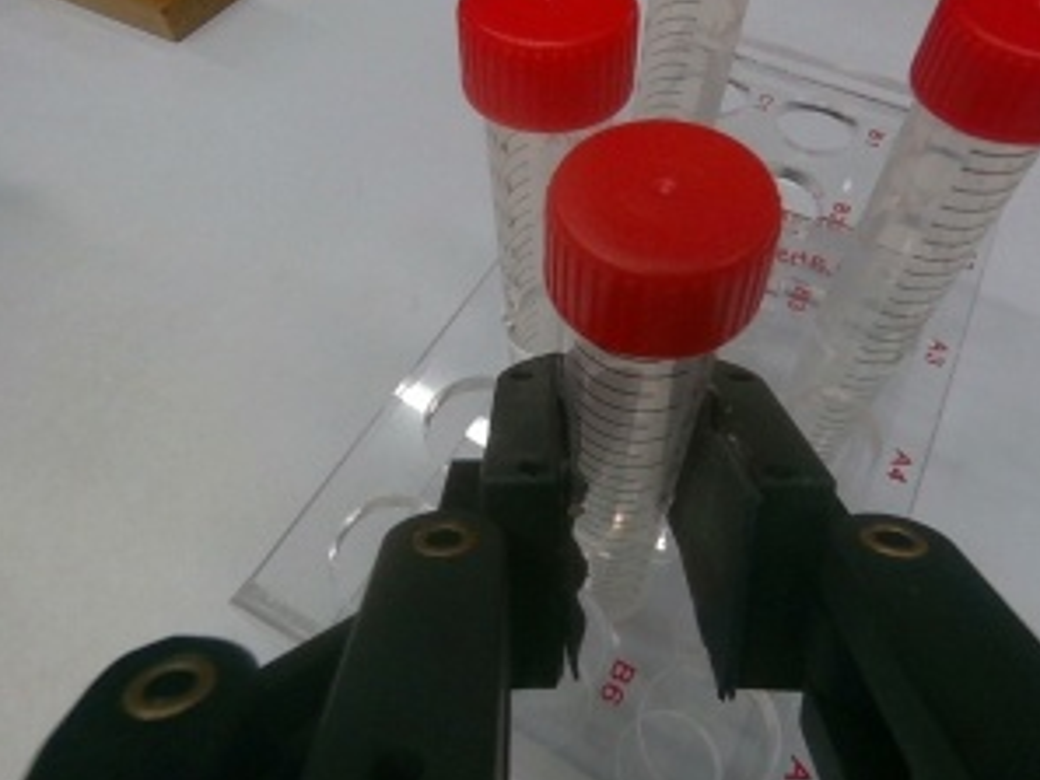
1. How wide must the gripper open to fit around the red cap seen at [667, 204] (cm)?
about 1.6 cm
